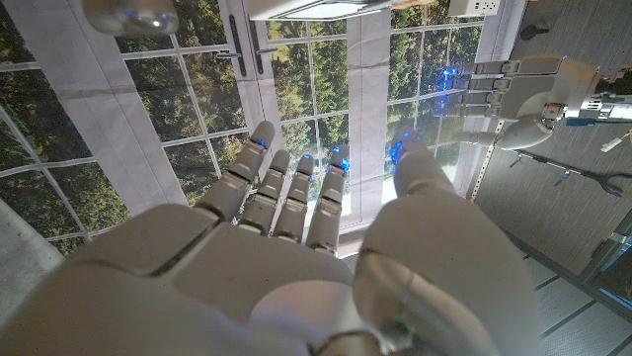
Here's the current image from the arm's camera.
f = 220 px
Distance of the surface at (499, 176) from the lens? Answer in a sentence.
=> From the lens, the surface at (499, 176) is about 191.2 cm away.
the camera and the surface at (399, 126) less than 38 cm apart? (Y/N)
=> N
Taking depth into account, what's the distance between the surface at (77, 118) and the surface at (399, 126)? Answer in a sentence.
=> The Euclidean distance from the surface at (77, 118) to the surface at (399, 126) measures 92.6 cm.
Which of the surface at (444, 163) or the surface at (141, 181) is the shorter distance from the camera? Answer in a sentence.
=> Between the surface at (444, 163) and the surface at (141, 181), the one more in the foreground is the surface at (141, 181).
